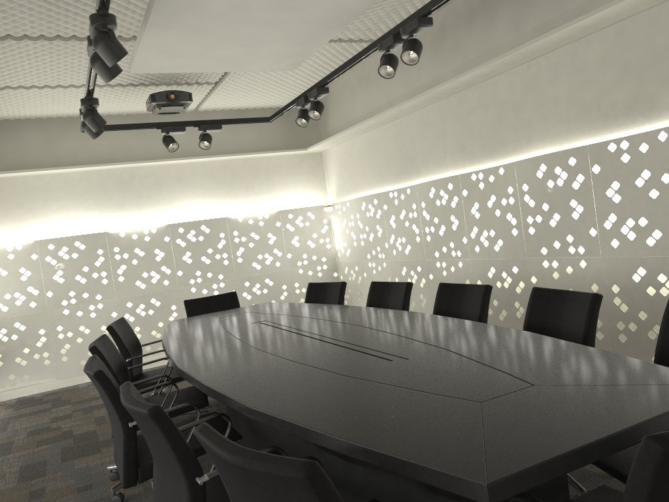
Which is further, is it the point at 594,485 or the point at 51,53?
the point at 51,53

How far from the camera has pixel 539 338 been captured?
2.03 meters

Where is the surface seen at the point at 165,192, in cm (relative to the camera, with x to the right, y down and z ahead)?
(-173, -60, 594)

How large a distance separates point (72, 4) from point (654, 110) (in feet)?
10.2

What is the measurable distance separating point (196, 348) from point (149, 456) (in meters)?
0.68

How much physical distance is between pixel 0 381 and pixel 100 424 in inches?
67.3

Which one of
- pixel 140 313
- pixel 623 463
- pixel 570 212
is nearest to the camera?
pixel 623 463

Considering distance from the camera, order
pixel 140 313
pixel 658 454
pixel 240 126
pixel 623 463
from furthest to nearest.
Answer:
pixel 240 126
pixel 140 313
pixel 623 463
pixel 658 454

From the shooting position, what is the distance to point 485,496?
1033mm

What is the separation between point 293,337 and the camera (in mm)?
2742

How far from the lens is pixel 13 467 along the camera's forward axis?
3439mm

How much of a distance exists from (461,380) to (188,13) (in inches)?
75.7

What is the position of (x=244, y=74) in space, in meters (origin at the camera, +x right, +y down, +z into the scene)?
(-0.74, -1.45, 4.76)

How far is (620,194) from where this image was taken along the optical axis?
3184 mm

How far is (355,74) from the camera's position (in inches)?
226

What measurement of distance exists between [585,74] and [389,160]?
89.1 inches

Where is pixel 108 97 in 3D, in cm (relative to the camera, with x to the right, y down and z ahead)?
(-191, -130, 488)

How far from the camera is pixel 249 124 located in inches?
249

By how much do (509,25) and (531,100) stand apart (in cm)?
53

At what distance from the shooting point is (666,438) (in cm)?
90

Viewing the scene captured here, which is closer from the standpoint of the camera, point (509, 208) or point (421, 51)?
point (421, 51)

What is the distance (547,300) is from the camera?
249 centimetres

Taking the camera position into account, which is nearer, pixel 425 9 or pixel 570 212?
pixel 425 9
